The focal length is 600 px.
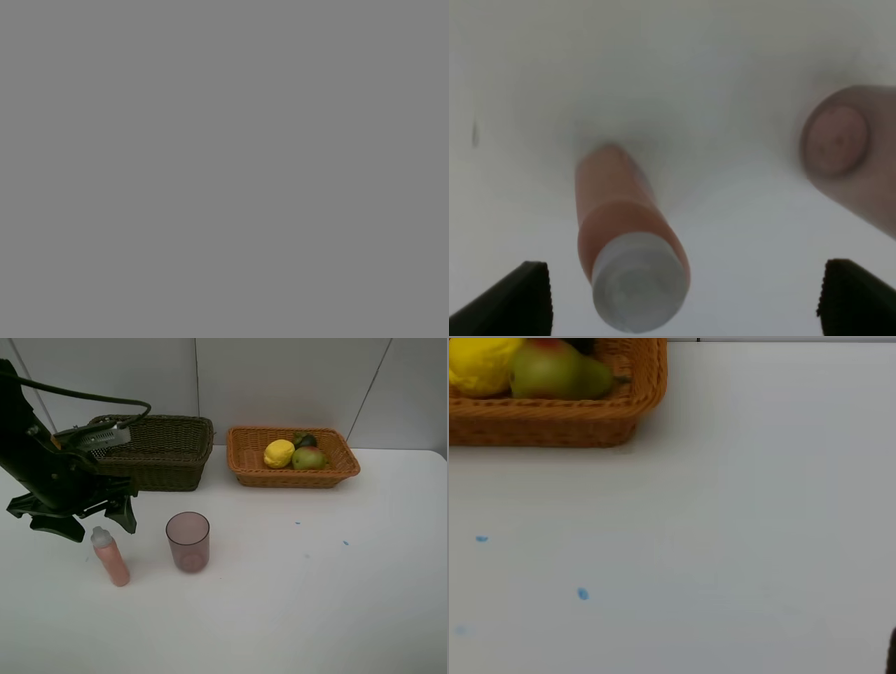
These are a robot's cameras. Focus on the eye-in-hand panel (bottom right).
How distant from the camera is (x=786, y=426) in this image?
0.577m

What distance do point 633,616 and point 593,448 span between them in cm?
18.6

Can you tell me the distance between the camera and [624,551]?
467 millimetres

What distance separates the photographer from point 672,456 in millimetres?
546

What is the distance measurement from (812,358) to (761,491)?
21.8 cm

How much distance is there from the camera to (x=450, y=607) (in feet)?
1.397

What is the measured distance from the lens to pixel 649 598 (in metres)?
0.436

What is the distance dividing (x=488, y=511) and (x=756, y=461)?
238mm

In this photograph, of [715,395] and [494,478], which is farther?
[715,395]

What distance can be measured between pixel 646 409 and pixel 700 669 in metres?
0.209

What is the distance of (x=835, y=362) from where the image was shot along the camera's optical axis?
655 mm

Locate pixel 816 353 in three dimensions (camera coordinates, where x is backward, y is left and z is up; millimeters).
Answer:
(-666, -156, 165)

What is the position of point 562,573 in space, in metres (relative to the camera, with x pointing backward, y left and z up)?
(-0.450, 0.083, -0.051)

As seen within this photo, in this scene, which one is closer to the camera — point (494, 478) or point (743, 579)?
point (743, 579)

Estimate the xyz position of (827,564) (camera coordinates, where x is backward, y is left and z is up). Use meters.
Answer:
(-0.463, -0.117, -0.044)

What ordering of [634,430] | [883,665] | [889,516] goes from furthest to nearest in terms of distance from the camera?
[634,430]
[889,516]
[883,665]

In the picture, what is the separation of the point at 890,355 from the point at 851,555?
294 mm

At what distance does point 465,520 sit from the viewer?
0.485 meters

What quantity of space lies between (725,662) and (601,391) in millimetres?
275

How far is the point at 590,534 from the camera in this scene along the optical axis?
1.568 ft

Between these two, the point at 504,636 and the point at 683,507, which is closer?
the point at 504,636

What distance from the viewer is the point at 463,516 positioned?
48.8cm

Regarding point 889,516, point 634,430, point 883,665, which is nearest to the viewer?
point 883,665
